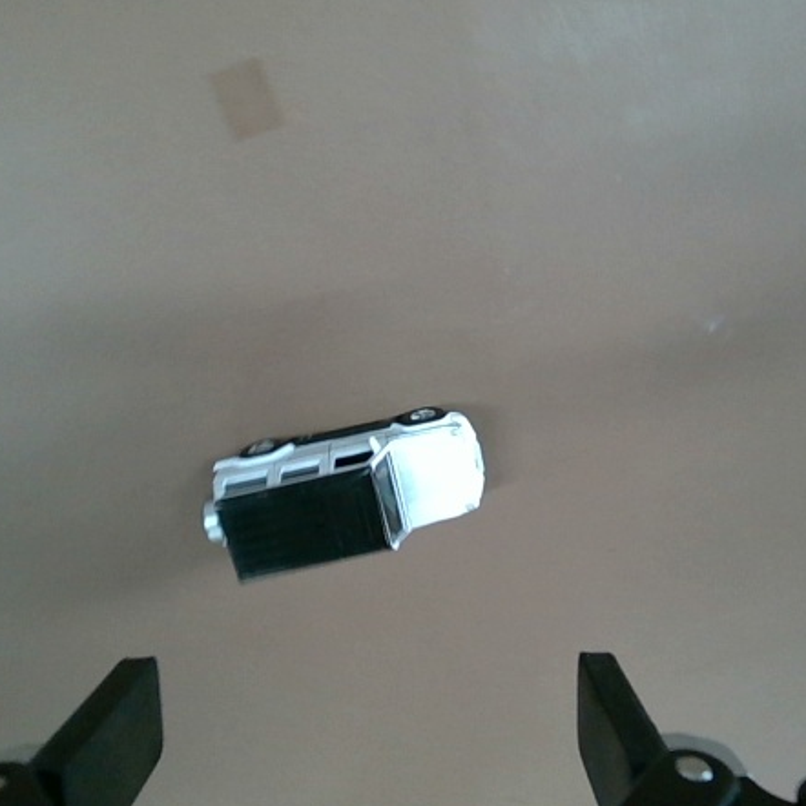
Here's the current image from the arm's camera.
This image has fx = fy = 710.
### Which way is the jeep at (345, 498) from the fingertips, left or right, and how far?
2.2 cm to the left

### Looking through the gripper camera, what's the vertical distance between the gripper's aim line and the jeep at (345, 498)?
0.6 cm up

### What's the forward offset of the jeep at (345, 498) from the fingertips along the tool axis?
15.0 cm

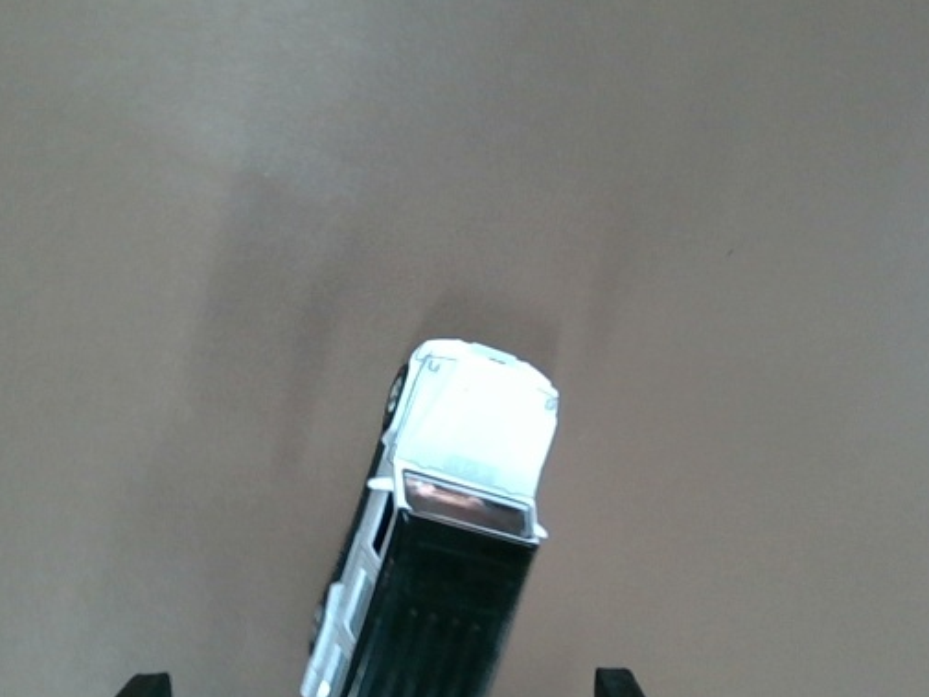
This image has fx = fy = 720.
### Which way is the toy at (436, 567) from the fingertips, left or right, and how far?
1.2 cm to the right

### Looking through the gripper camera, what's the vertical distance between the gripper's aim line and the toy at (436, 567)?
1.6 cm up

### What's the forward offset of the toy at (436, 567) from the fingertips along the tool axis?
4.0 cm

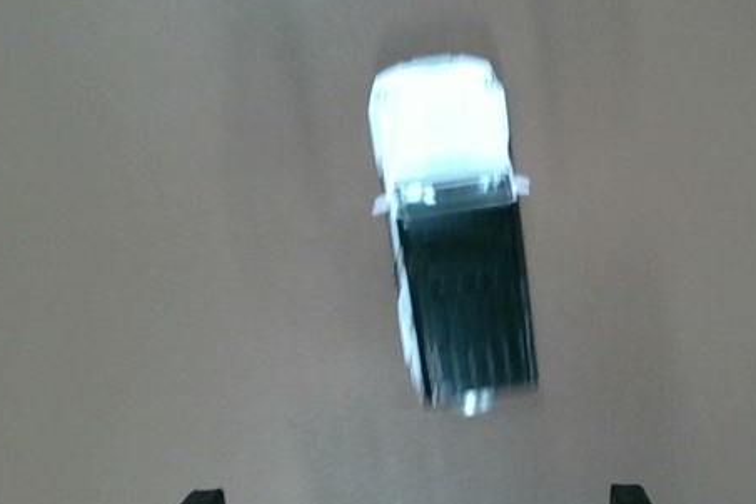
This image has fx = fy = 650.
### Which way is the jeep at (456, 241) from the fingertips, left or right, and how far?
0.8 cm to the right

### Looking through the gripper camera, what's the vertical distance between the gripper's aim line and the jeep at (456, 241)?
6.1 cm up

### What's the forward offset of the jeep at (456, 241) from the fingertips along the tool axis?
8.2 cm

